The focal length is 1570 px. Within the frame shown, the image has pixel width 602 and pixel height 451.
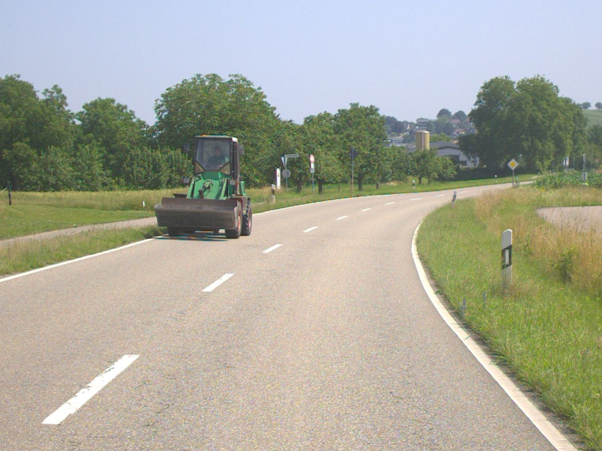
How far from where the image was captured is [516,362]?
13.7m

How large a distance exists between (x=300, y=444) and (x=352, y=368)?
3967 mm

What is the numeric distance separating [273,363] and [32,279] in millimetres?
10164

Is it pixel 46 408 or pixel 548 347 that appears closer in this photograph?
pixel 46 408

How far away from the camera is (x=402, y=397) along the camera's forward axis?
11623 mm

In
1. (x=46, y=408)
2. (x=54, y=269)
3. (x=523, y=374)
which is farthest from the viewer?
(x=54, y=269)

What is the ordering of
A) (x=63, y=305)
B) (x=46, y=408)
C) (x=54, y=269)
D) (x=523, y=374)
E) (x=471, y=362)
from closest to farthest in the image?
(x=46, y=408), (x=523, y=374), (x=471, y=362), (x=63, y=305), (x=54, y=269)

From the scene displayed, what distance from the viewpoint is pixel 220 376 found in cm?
1274

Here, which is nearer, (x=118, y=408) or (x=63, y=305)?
(x=118, y=408)

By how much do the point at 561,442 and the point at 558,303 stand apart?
8566 millimetres

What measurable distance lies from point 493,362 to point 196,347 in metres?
2.81

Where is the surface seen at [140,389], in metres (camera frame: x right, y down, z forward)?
(-1.21, 1.23, 11.86)

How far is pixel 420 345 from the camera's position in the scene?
51.0 feet

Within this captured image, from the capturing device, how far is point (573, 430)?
10282mm

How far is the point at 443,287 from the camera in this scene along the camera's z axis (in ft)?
79.2

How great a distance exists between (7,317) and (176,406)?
6.52 meters

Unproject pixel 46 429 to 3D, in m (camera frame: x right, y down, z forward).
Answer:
(-1.59, 1.26, 9.83)

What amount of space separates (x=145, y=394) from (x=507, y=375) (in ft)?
10.8

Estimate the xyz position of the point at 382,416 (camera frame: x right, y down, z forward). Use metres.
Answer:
(0.56, 1.29, 10.74)

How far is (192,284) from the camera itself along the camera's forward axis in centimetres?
2311

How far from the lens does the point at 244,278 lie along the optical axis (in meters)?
24.8

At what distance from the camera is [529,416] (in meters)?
10.8

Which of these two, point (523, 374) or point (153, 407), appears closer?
point (153, 407)
